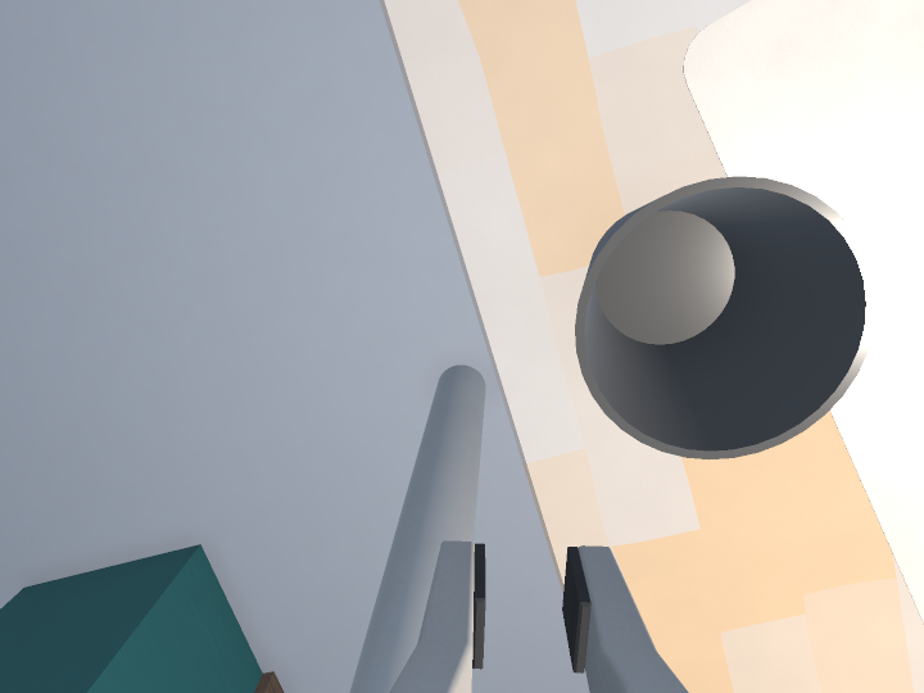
How far is it, along the gripper's heading, from the fingertips to the cup?
A. 16.1 centimeters
B. 8.0 centimeters
C. 32.4 centimeters
A
How far must I translate sideways so my jaws align with the cup?
A. right by 9.2 centimeters
B. left by 9.2 centimeters
A
Find the gripper displacement, left-right and up-down in the camera view, that aligns it with the spot at pixel (780, 49).
A. left by 10.4 centimeters, down by 10.7 centimeters
B. left by 10.4 centimeters, up by 10.7 centimeters
C. right by 10.4 centimeters, up by 10.7 centimeters
D. right by 10.4 centimeters, down by 10.7 centimeters
C
How far laterally do the gripper fingers have to travel to be aligned with the spot at pixel (725, 108)?
A. right by 8.6 centimeters
B. left by 8.6 centimeters
A
I need to line up with the spot at pixel (630, 567). How far sideways?
A. right by 6.6 centimeters
B. left by 6.6 centimeters
A
